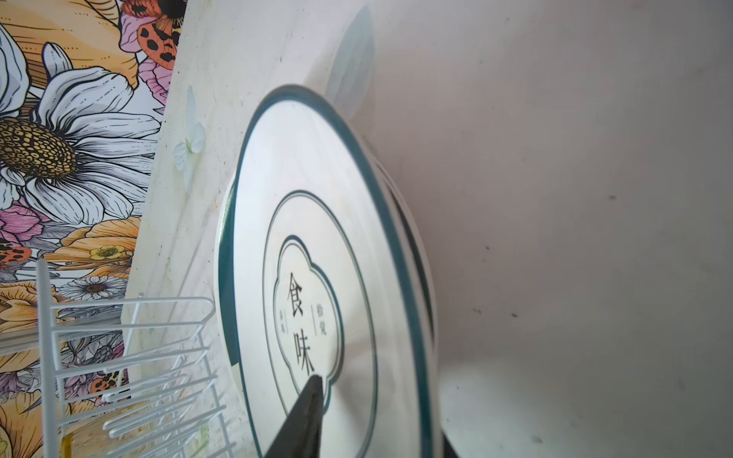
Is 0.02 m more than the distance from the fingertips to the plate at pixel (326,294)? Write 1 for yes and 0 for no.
0
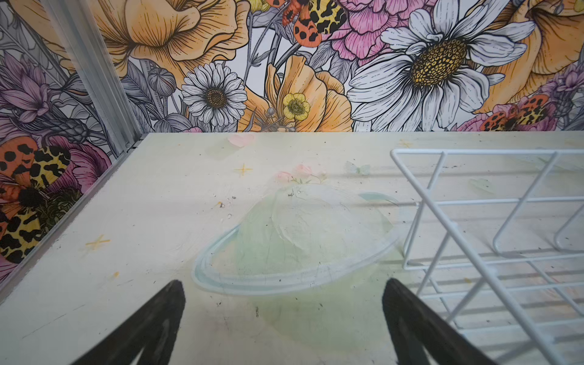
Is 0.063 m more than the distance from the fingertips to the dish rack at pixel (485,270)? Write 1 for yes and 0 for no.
0
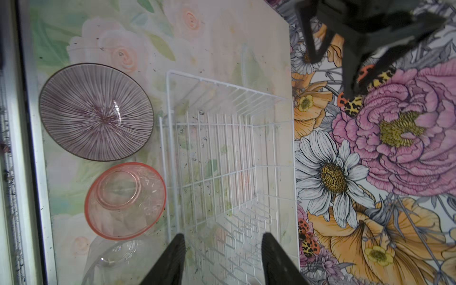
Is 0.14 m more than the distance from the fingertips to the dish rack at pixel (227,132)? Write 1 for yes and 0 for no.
0
